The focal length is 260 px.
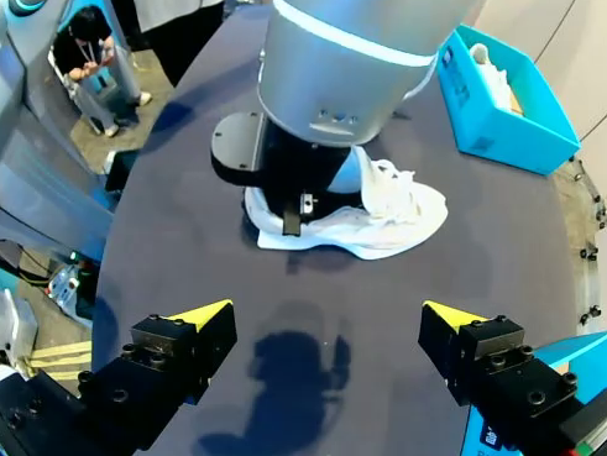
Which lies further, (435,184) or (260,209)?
(435,184)

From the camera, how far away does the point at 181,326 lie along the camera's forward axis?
82 millimetres

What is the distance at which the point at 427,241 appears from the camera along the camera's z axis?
382 millimetres

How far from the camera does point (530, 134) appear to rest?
1.095ft

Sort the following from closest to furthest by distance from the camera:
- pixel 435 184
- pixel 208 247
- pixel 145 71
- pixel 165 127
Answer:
pixel 208 247
pixel 435 184
pixel 165 127
pixel 145 71

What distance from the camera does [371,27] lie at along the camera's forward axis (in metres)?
0.084

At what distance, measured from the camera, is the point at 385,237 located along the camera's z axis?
13.11 inches

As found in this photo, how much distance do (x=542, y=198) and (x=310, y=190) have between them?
0.567 meters

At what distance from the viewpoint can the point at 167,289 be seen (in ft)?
1.162

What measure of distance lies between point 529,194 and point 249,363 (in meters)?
0.638

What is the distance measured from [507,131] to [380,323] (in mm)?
415

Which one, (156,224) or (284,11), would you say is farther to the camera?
(156,224)

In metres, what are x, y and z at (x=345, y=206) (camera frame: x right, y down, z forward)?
(0.047, -0.024, 0.291)

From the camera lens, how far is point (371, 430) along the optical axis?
284 millimetres

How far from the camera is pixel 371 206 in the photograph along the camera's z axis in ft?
0.923

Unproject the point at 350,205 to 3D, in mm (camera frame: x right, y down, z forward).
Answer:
(55, -26, 300)

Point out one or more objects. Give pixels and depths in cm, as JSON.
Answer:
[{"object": "shoe", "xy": [393, 211], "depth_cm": 30.4}]

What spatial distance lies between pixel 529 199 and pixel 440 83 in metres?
0.359
